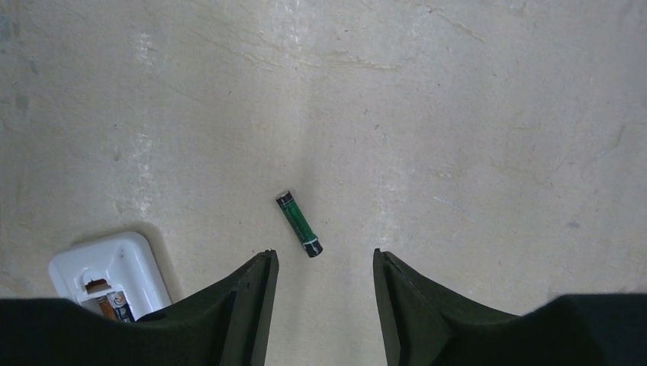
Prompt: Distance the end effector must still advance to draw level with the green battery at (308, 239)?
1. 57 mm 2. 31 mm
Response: 2

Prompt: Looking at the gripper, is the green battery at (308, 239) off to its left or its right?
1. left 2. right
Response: 1

